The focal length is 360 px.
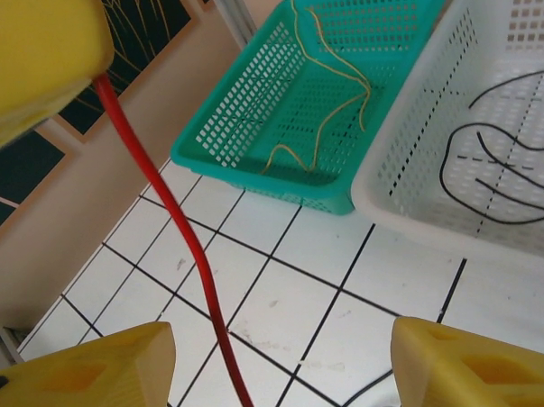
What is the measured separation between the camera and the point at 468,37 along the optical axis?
413 millimetres

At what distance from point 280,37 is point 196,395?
52.0cm

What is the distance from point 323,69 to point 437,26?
229mm

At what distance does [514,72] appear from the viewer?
435 mm

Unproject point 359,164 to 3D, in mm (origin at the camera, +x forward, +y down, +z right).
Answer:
(331, -36, 81)

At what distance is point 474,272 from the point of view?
336 millimetres

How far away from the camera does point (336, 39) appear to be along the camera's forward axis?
1.894ft

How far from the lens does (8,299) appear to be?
1.878ft

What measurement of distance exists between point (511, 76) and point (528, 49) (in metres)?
0.036

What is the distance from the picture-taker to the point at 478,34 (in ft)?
1.396

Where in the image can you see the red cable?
[197, 257]

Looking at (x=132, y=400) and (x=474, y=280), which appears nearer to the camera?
(x=132, y=400)

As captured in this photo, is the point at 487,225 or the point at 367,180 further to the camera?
the point at 487,225

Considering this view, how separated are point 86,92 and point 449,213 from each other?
571 mm

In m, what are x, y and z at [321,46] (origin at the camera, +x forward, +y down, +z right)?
(0.595, -0.263, 0.083)

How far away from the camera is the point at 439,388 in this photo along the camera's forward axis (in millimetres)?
66

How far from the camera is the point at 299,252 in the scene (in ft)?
1.405

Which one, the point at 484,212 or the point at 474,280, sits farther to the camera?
the point at 484,212
